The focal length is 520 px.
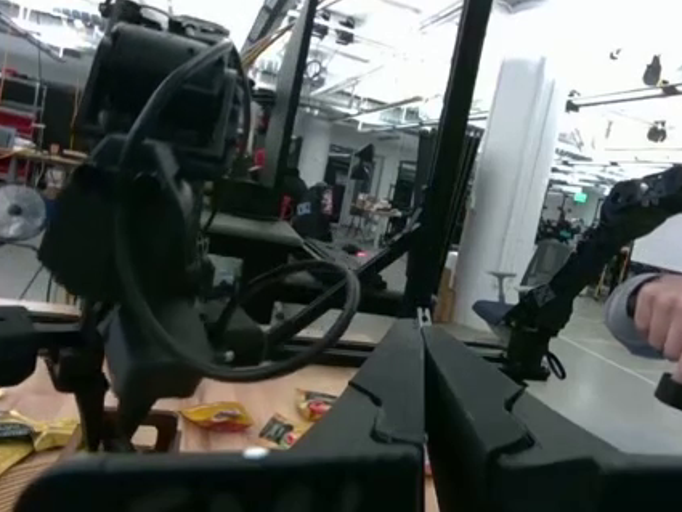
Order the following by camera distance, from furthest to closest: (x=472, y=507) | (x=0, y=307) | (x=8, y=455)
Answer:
1. (x=8, y=455)
2. (x=0, y=307)
3. (x=472, y=507)

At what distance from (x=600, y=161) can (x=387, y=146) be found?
203.5 cm

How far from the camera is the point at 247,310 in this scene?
3.335 feet

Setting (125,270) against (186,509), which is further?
(125,270)

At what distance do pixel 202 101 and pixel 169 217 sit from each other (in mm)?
84

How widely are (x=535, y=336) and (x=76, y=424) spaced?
0.67m

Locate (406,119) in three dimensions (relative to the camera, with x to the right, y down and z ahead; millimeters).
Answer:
(644, -1321, 4995)

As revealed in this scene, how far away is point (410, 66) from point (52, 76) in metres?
3.14

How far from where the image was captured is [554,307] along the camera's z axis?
2.651 feet

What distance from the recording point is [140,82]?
29.1cm

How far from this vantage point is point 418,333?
99mm

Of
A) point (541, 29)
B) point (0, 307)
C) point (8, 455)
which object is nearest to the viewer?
point (0, 307)

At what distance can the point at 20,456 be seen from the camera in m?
0.43

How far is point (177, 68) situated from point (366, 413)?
27.5cm

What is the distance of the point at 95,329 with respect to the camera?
31.6cm

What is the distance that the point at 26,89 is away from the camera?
459.8 cm

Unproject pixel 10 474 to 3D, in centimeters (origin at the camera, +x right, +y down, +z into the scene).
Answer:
(-25.3, 16.8, 41.5)

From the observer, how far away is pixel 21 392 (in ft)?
1.81

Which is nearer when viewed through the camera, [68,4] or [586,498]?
[586,498]

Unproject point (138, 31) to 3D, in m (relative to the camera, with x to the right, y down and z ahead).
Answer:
(-0.111, -0.124, 0.294)

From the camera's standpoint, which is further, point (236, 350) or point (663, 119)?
point (663, 119)

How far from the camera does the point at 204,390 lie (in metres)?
0.63

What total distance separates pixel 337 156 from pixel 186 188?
4.95m
